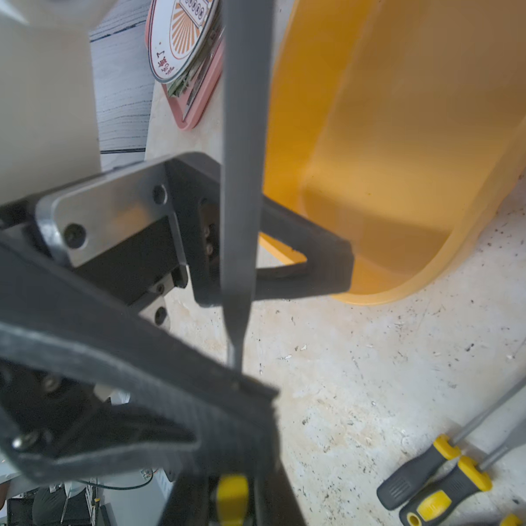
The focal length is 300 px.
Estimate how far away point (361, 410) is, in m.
0.223
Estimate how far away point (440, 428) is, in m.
0.183
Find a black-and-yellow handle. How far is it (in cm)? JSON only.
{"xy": [413, 474], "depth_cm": 18.0}
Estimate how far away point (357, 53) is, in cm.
22.8
